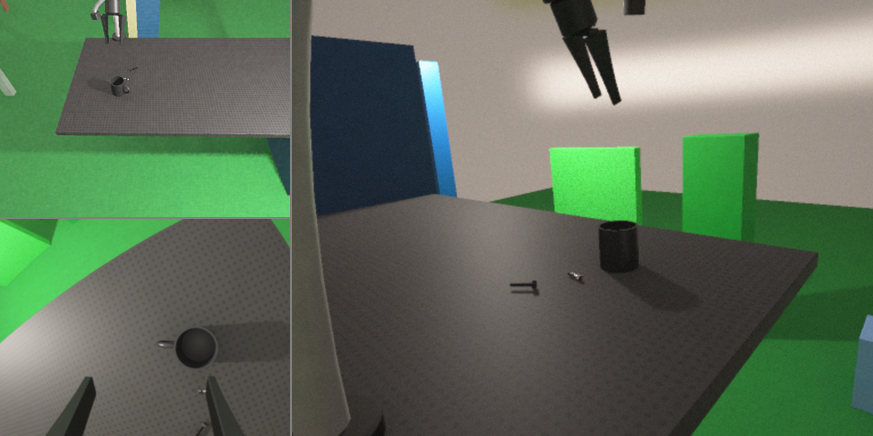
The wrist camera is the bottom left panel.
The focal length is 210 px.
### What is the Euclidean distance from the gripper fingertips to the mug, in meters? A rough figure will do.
0.29 metres

